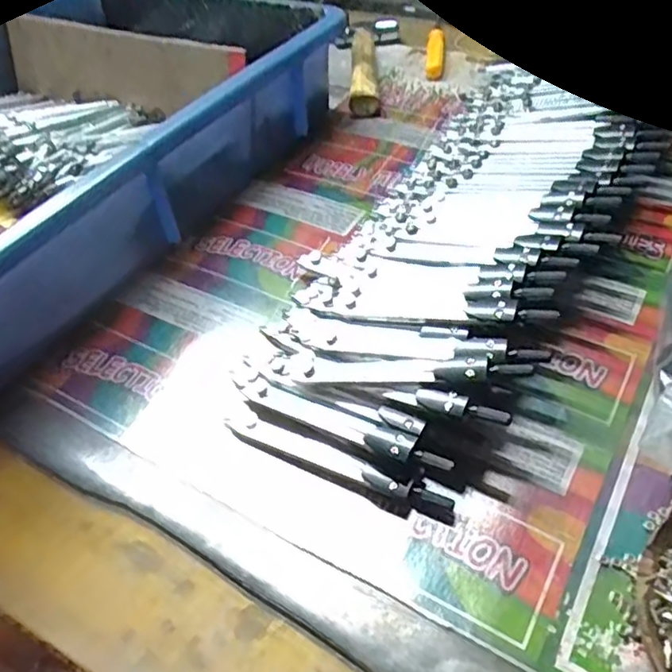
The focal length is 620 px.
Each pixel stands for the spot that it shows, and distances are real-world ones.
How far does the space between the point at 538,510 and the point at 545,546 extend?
0.053 ft

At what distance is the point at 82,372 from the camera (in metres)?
0.340

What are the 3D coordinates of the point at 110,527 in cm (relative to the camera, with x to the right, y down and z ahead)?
(-9.9, 8.4, 27.1)

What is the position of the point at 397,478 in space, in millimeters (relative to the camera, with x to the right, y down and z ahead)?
(26, 61, 266)

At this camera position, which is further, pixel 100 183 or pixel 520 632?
pixel 100 183

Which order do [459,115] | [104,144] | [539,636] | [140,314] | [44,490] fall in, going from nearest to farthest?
1. [539,636]
2. [44,490]
3. [140,314]
4. [104,144]
5. [459,115]

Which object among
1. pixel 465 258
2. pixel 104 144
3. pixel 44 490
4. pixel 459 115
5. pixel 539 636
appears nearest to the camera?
pixel 539 636

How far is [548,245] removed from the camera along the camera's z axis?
309 mm

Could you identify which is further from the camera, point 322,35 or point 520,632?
point 322,35

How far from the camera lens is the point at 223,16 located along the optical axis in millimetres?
495

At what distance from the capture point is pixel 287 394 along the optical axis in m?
0.305

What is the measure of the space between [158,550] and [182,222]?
0.207 metres

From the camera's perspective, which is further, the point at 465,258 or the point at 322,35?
the point at 322,35

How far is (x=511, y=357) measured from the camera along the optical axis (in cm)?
27.1

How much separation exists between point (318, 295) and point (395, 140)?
19.1 centimetres

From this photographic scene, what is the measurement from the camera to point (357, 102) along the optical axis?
1.616 feet

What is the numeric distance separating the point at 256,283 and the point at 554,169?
0.188 metres

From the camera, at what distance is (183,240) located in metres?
0.395

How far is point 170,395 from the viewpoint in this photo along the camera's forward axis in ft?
1.034

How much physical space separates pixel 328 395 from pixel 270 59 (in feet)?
0.789

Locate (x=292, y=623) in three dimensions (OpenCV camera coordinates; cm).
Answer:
(-1.7, 11.1, 24.0)

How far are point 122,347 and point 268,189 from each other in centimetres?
16.0

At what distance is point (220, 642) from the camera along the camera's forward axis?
0.237 meters
